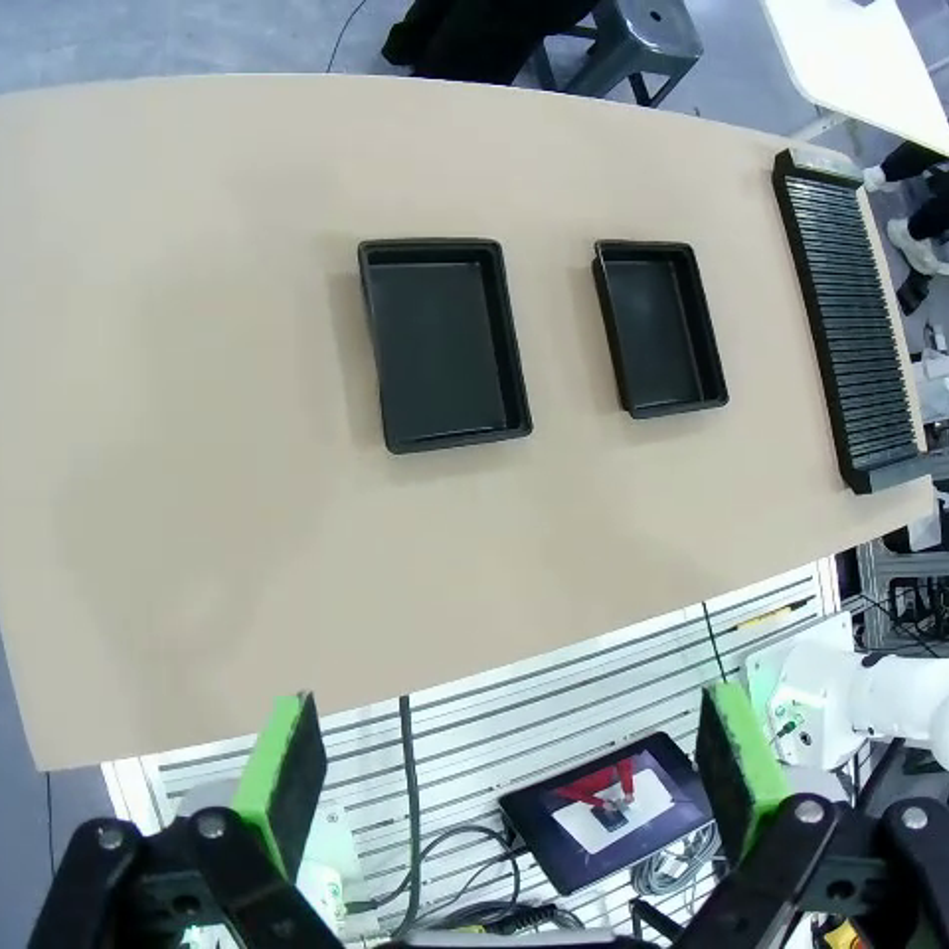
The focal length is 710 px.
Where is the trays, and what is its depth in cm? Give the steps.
Pixel: (445, 346)
Endpoints: (374, 350), (515, 329)
Apparent size = sqrt((515 - 374)**2 + (350 - 329)**2) = 143 px
Physical size ~ 13.1 cm
Distance from the camera = focal length * physical size / apparent size = 710 * 13.1 / 143 = 65.0 cm
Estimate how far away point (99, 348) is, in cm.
50.6
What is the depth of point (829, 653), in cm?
93.8
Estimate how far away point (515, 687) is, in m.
0.795
